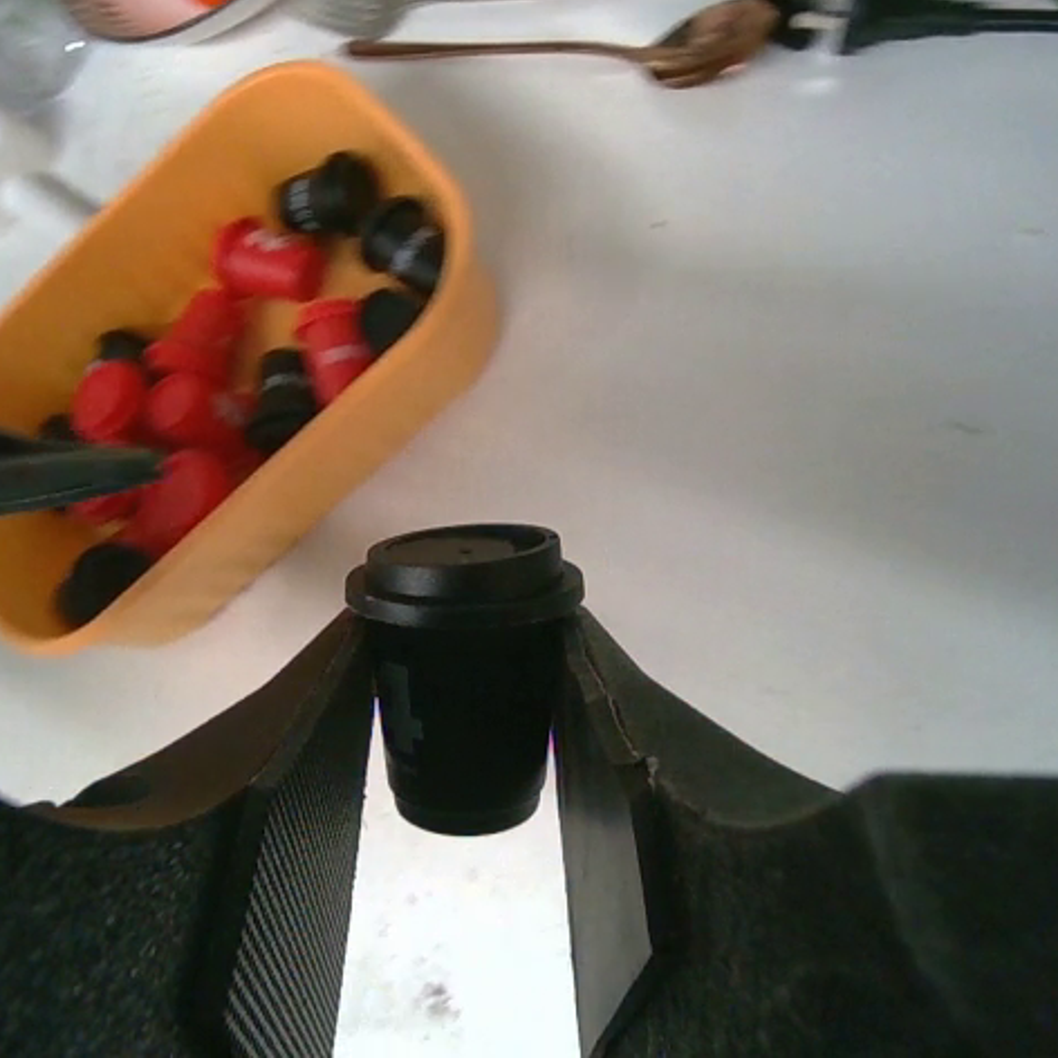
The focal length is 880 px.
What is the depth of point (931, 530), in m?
0.278
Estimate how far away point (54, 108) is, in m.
0.513
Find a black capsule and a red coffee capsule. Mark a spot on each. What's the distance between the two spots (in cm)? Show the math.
Black capsule: pixel (332, 196), depth ≈ 37.1 cm
Red coffee capsule: pixel (272, 263), depth ≈ 37.6 cm
Offset across the image ≈ 3.8 cm
Depth offset = 37.6 - 37.1 = 0.5 cm
Total distance = √(offset across the image² + depth offset²) = √(3.8² + 0.5²) = 3.8 cm
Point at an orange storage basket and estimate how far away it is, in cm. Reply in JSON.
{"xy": [133, 267], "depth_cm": 39.2}
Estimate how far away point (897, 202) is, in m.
0.308
